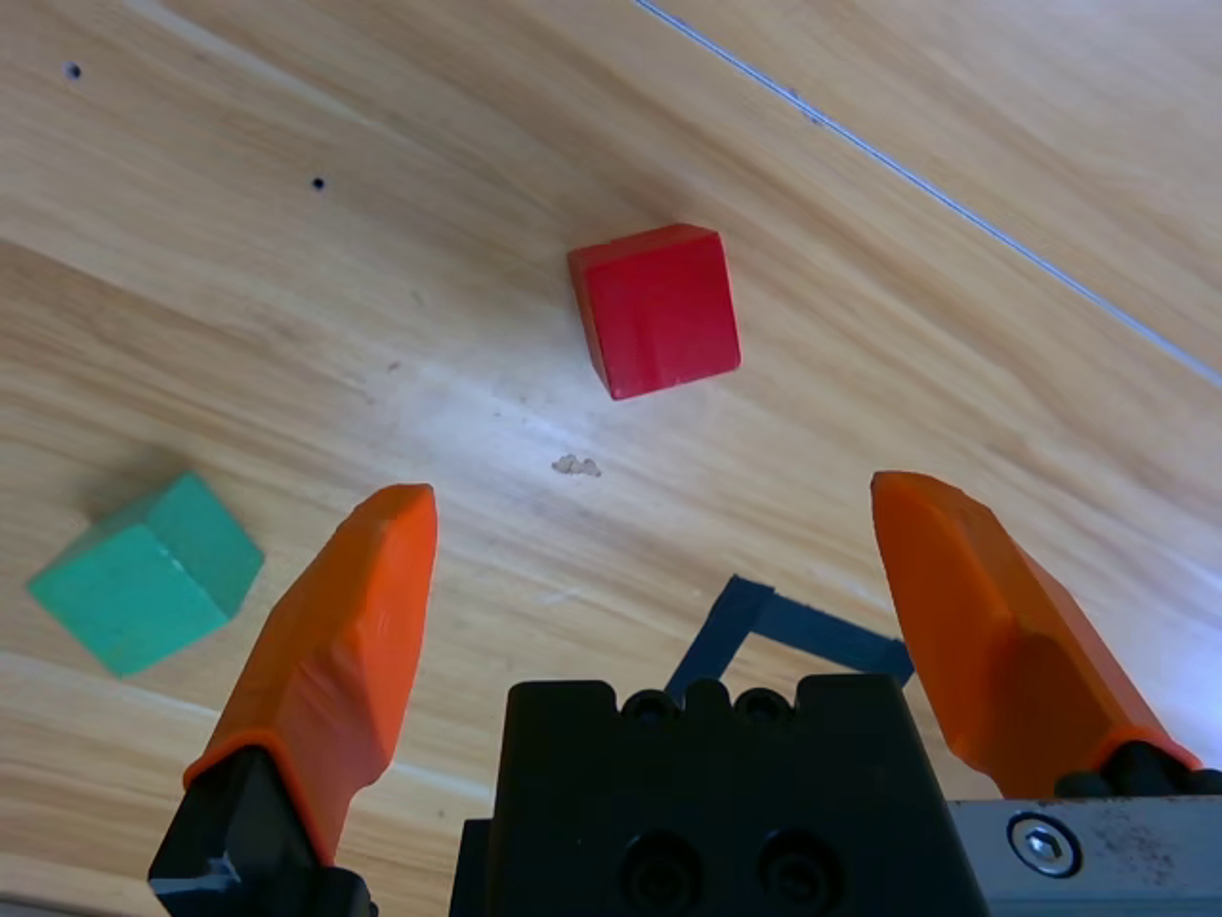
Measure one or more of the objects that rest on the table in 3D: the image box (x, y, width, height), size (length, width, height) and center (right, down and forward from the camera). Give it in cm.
1. green cube: [29, 474, 234, 202], [4.3, 4.2, 4.1], [-14.3, 3.3, 23.5] cm

